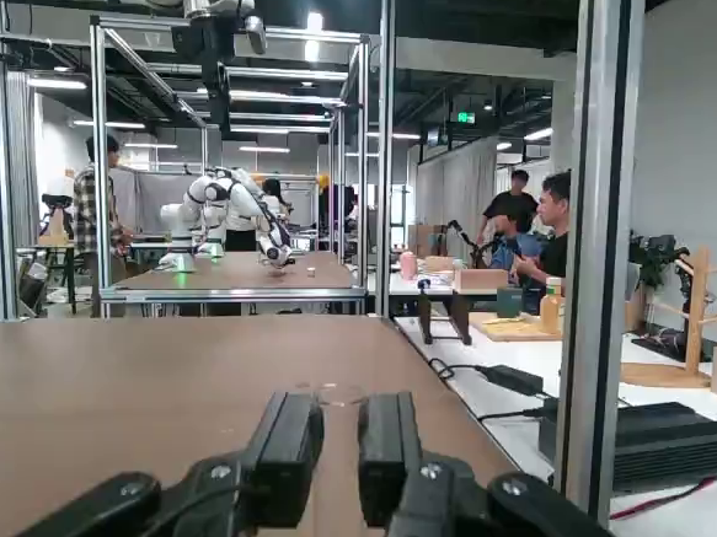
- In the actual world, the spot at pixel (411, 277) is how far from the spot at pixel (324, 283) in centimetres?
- Around 55 cm, point to point.
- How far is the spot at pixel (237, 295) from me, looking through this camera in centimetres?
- The camera is 225 cm from the spot at pixel (237, 295).
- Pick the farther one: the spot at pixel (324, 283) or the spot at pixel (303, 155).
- The more distant is the spot at pixel (303, 155).
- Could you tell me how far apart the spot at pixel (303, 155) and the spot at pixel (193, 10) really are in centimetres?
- It's about 503 cm.
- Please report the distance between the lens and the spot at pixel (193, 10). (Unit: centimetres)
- About 83 cm from the camera.
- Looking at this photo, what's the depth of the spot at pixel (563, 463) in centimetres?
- The depth is 46 cm.
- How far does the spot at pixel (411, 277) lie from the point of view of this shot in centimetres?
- Looks like 277 cm.
